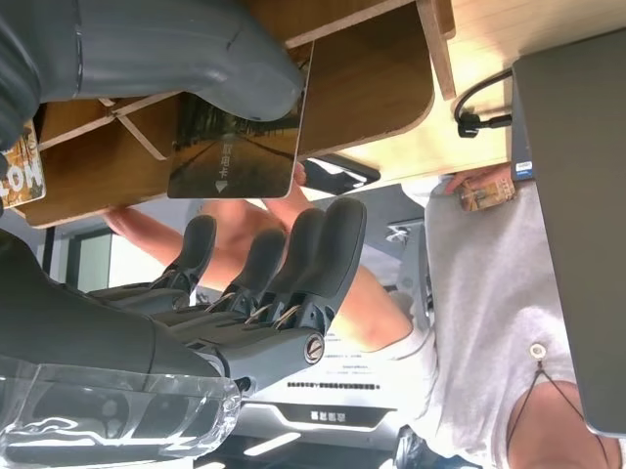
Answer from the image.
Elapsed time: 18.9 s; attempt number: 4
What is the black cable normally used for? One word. Connecting
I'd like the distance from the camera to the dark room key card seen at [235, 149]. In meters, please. 0.142
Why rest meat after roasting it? Resting lets the juices settle so the meat stays moist when cut.
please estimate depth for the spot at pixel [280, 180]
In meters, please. 0.134
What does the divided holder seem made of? Wood
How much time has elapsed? 18.9 s
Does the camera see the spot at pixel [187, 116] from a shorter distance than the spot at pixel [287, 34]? No
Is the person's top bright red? No, it's light grey.
